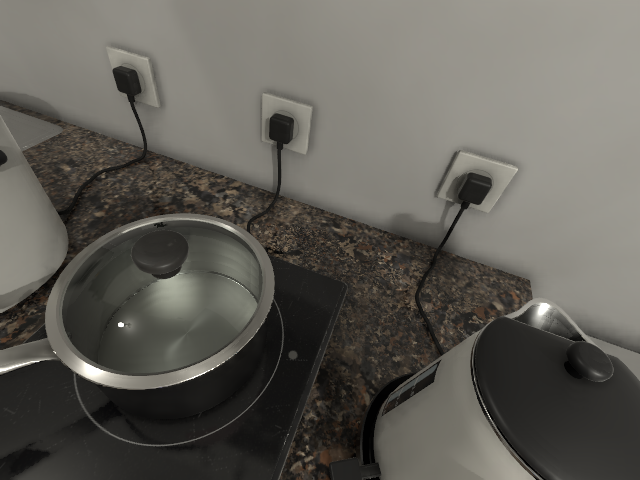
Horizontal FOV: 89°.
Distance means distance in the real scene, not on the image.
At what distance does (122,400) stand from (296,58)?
1.493ft

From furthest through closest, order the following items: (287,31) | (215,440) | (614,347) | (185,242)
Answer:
1. (614,347)
2. (287,31)
3. (215,440)
4. (185,242)

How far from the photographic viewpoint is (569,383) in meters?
0.202

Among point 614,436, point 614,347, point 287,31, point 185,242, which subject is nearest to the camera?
point 614,436

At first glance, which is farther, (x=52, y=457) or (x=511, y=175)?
(x=511, y=175)

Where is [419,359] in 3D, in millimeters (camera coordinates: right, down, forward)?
(135, 162, 442)

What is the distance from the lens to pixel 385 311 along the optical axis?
0.488m

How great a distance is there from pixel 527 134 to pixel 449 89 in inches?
4.70

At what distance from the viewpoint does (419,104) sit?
449mm

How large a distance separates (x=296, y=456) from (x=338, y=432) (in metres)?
0.052

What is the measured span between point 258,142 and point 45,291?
382 mm

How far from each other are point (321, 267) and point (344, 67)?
0.972 ft

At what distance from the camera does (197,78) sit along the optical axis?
53.8cm

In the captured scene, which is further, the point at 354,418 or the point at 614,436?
the point at 354,418

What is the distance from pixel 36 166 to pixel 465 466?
0.784 m

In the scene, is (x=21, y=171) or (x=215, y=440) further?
(x=21, y=171)

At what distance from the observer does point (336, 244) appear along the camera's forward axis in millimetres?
570

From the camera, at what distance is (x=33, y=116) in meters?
0.710

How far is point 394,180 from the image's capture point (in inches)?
21.23

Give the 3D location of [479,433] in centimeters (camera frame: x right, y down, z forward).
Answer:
(9.9, 12.0, 20.1)

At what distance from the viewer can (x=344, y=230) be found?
1.962ft

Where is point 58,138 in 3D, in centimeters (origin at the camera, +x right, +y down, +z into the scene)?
(-53.8, -20.9, 66.9)

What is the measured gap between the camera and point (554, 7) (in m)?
0.342
